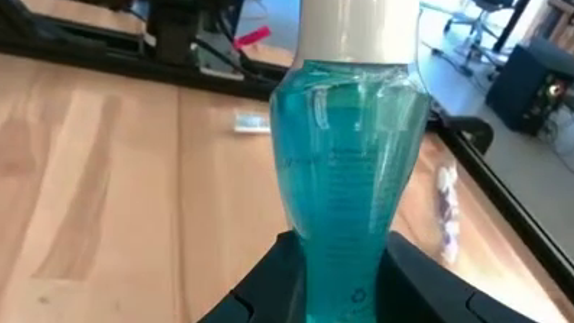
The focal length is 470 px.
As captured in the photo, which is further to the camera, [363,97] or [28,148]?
[28,148]

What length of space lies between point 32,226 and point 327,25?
11.49 inches

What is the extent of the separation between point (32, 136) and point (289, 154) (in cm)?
35.8

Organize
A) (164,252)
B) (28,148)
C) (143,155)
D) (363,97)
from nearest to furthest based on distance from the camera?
(363,97), (164,252), (28,148), (143,155)

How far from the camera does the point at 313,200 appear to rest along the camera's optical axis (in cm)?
9.1

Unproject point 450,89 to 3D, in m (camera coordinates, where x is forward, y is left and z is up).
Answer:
(3.387, -1.183, 0.522)

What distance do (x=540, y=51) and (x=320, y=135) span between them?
363.6 cm

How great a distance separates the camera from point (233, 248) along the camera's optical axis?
34.9 centimetres

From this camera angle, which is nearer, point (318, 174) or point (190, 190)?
point (318, 174)

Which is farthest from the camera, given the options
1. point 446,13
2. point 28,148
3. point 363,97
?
point 446,13

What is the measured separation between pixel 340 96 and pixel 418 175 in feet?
1.515

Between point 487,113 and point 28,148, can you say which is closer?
point 28,148

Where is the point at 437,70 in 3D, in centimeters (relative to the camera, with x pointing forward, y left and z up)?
(365.5, -117.3, 70.8)

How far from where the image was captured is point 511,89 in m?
3.240

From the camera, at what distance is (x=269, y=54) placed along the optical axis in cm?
65.5

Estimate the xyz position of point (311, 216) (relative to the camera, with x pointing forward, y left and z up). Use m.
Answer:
(0.092, -0.005, -0.011)

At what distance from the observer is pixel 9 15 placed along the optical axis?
18.25 inches

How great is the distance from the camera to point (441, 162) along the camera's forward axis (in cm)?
56.9

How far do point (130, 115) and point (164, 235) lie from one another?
0.525 feet

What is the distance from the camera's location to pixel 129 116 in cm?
45.0

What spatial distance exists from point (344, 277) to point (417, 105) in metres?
0.036

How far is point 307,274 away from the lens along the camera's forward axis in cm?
9.2

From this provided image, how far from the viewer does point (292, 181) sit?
0.306 ft
